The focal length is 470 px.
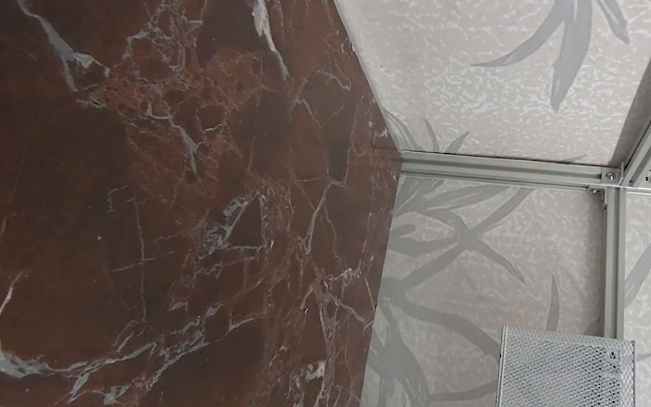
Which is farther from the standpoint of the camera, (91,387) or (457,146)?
(457,146)

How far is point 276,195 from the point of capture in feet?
1.390

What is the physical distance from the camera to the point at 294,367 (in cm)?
48.0

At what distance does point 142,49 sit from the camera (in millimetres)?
287

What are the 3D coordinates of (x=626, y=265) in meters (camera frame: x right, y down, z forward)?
(0.487, 0.093, 0.669)

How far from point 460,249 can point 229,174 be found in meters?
0.518

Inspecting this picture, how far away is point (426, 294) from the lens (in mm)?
774

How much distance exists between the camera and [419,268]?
793 mm

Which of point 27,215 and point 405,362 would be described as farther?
point 405,362

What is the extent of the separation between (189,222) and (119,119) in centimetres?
7.6

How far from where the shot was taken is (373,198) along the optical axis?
0.656 metres

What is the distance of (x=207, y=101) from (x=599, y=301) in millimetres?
640

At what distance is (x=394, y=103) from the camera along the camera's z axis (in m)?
0.720

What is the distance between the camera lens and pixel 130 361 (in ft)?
0.963

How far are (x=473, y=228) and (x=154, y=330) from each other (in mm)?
592

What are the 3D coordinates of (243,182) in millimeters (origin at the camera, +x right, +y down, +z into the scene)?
(-55, -14, 380)

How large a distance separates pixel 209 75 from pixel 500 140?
53.1cm

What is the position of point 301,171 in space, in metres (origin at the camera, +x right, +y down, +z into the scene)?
(-0.016, -0.027, 0.464)

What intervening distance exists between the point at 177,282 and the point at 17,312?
0.312ft

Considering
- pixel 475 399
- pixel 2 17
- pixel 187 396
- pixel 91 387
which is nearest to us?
pixel 2 17

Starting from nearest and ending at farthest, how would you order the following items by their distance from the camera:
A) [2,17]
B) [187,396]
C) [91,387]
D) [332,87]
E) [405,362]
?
1. [2,17]
2. [91,387]
3. [187,396]
4. [332,87]
5. [405,362]

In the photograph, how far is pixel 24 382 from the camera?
0.792 feet
